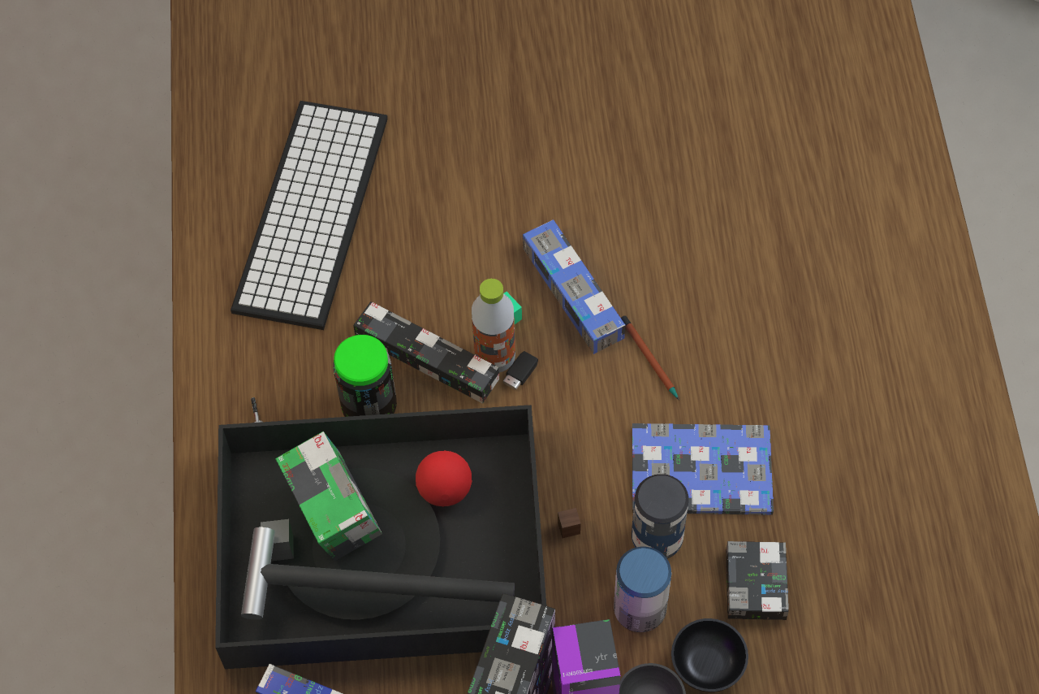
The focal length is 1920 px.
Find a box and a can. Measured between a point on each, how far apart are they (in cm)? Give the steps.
Box: pixel (584, 659), depth ≈ 215.9 cm
Can: pixel (642, 589), depth ≈ 227.6 cm
Difference in the image plane ≈ 9.7 cm
Depth difference = 227.6 - 215.9 = 11.7 cm
Distance = √(difference in the image plane² + depth difference²) = √(9.7² + 11.7²) = 15.2 cm
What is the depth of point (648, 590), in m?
2.275
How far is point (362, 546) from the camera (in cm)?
243.4
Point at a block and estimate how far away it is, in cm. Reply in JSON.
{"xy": [281, 539], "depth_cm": 238.4}
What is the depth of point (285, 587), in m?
2.412
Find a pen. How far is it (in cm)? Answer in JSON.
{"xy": [649, 356], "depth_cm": 255.9}
